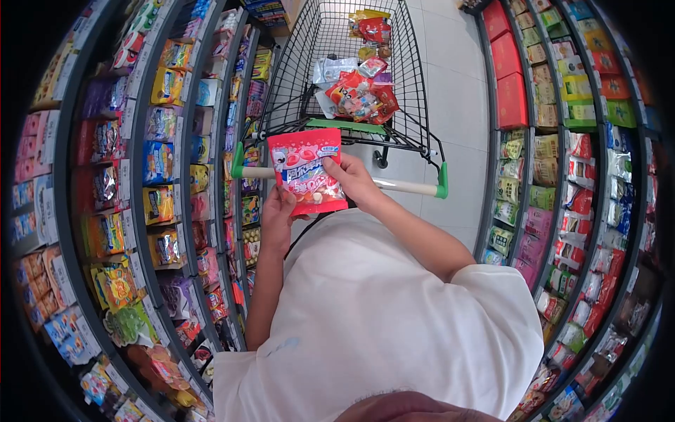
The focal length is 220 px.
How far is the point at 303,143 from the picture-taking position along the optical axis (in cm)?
32.9

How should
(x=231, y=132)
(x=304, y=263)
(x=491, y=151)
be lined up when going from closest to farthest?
(x=304, y=263) → (x=231, y=132) → (x=491, y=151)

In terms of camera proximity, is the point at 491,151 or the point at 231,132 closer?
the point at 231,132

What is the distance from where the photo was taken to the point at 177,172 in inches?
20.76

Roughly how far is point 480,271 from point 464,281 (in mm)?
40

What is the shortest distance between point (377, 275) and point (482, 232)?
4.602 ft

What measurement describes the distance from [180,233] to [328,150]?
0.578 m

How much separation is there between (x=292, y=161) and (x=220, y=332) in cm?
103.9

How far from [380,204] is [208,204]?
0.733 meters

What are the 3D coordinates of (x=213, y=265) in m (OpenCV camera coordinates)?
(-0.557, 0.206, 0.812)

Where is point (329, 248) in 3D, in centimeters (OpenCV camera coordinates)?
(-2.0, 5.0, 36.4)

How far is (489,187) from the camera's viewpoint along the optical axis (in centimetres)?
123.3

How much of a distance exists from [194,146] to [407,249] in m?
0.803

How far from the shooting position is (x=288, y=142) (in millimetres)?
327

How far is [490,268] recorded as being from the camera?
28.8 centimetres

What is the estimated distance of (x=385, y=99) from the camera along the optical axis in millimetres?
776

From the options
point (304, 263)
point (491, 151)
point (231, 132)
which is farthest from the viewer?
point (491, 151)

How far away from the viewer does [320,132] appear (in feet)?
1.073

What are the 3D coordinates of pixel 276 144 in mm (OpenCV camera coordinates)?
(-105, -120, 328)

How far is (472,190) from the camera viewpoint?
1298mm

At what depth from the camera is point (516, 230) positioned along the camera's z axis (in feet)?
3.339
